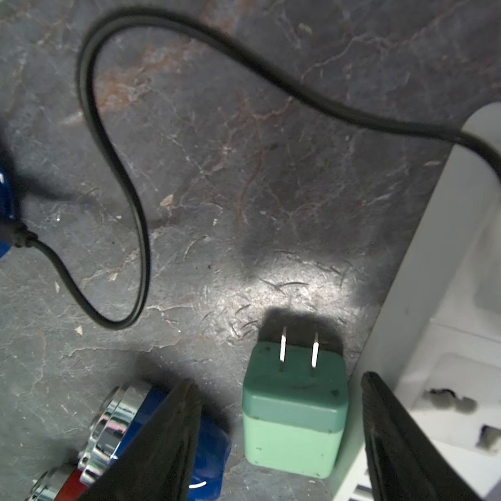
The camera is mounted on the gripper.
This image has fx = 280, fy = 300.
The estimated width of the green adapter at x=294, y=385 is 4.0 centimeters.
